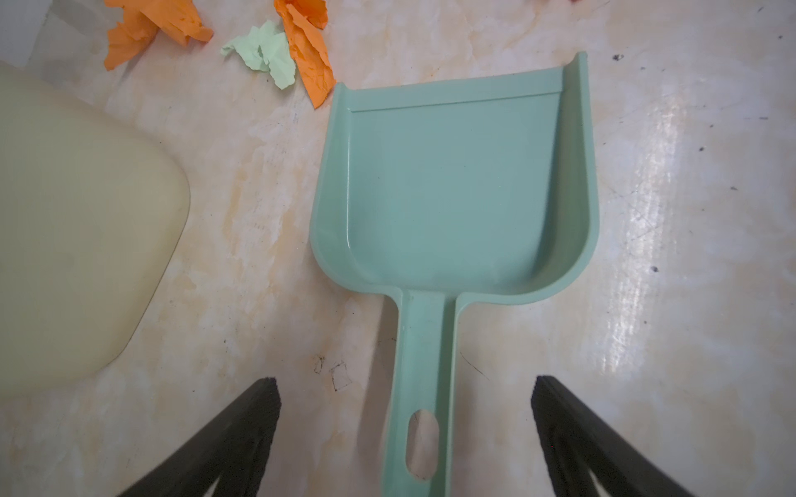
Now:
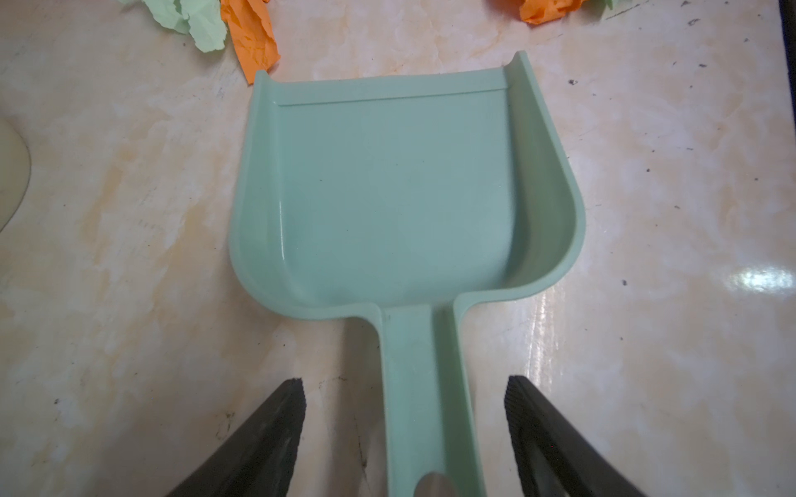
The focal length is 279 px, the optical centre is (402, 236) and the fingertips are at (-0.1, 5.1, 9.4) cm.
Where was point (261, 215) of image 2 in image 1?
[331, 217]
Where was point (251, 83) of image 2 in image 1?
[317, 106]
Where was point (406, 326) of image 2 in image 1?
[423, 307]
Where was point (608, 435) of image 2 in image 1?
[620, 404]
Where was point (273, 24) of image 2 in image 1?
[328, 50]
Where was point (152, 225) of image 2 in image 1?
[262, 226]
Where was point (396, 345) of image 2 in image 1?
[413, 320]
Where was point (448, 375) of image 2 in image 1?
[447, 347]
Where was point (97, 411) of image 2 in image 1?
[246, 348]
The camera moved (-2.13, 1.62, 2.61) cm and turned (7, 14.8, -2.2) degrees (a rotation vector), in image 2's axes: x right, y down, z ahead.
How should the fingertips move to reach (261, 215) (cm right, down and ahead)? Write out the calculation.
Same point in image 1: (331, 217)
Lens distortion: small
With the camera's turn undone = (331, 217) rotated by (-7, -14.8, 2.2) degrees = (247, 247)
Parallax in y = 247 - 215 = 32 px
Pixels from centre = 247 - 236 = 11 px
Depth = (focal length * move down - pixels from centre * move ahead) / parallax = (279 * 1.62 - 11 * 2.61) / 32 = (451.98 - 28.71) / 32 = 423.27 / 32 = 13.2 cm
Right of the camera = (x - centre x) * depth / focal length = (261 - 402) * 13.2 / 279 = -6.7 cm
Down from the camera = (y - centre y) * depth / focal length = (215 - 236) * 13.2 / 279 = -1.0 cm
Offset = (right, down, depth) - fingertips = (-6.7, -1.0, 13.2) - (-0.1, 5.1, 9.4) = (-6.6, -6.1, 3.8) cm
If I closed now, would that point be between the fingertips? no
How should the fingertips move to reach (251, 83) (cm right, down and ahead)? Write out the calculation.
Same point in image 1: (317, 106)
Lens distortion: small
With the camera's turn undone = (317, 106) rotated by (-7, -14.8, 2.2) degrees = (242, 128)
Parallax in y = 128 - 83 = 45 px
Pixels from centre = 128 - 236 = -108 px
Depth = (focal length * move down - pixels from centre * move ahead) / parallax = (279 * 1.62 - (-108) * 2.61) / 45 = (451.98 - (-281.88)) / 45 = 733.86 / 45 = 16.3 cm
Right of the camera ≈ -8.8 cm
Down from the camera ≈ -8.4 cm
Offset = (right, down, depth) - fingertips = (-8.8, -8.4, 16.3) - (-0.1, 5.1, 9.4) = (-8.7, -13.5, 6.9) cm
If I closed now, would that point be between the fingertips? no
